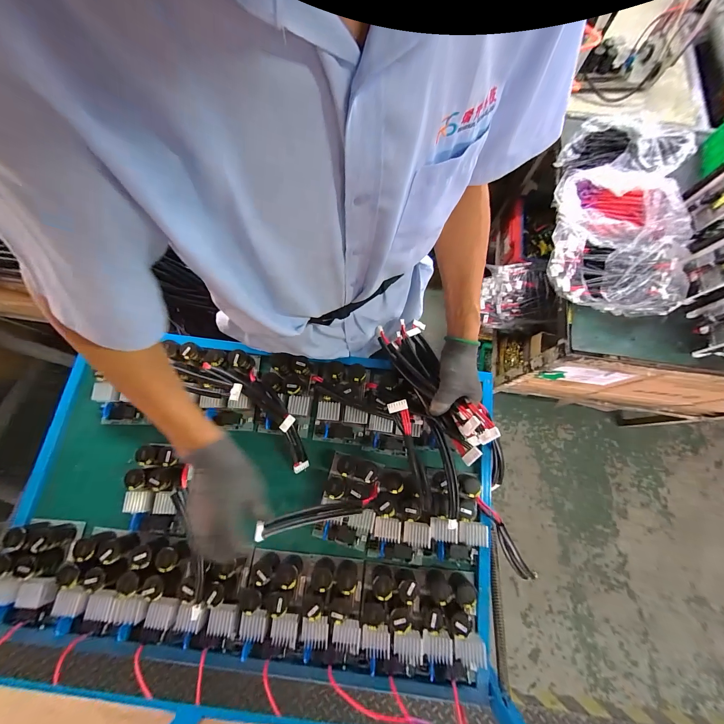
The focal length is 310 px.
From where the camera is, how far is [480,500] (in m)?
0.561

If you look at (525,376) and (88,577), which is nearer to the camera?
(88,577)

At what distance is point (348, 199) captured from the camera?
0.251 m

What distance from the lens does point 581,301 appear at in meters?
0.746

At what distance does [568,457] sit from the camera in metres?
1.465

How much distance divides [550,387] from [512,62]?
3.400 ft

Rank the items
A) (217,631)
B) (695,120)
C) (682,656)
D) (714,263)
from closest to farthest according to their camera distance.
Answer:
(217,631) < (714,263) < (695,120) < (682,656)

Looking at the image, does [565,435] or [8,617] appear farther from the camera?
[565,435]

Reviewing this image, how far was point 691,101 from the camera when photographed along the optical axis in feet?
3.116

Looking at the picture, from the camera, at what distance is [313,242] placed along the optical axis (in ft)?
0.951

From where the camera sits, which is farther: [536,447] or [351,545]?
[536,447]

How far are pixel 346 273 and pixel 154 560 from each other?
21.94 inches

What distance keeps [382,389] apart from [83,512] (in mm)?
623

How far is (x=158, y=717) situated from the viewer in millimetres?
370

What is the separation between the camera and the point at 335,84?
171 mm

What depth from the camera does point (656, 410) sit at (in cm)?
115.0

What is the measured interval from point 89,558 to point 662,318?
1.295 metres

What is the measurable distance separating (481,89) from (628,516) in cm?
176.2

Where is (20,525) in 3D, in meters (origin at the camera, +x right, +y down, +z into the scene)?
(-0.601, 0.288, 0.543)

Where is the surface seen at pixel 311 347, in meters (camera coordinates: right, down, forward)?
(-0.088, -0.025, 0.538)

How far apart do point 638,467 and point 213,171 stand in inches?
73.83

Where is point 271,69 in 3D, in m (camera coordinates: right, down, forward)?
(-0.047, -0.151, 0.159)

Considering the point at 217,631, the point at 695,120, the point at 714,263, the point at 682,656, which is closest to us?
the point at 217,631
